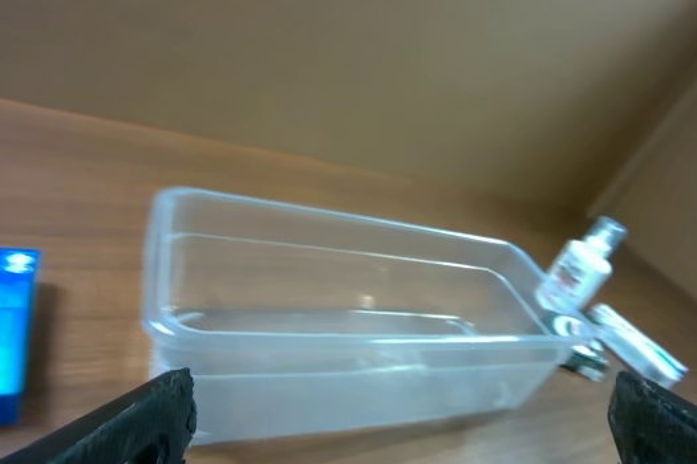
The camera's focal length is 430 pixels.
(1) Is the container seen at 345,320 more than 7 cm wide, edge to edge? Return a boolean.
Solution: true
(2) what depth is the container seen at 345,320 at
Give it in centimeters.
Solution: 38.3 cm
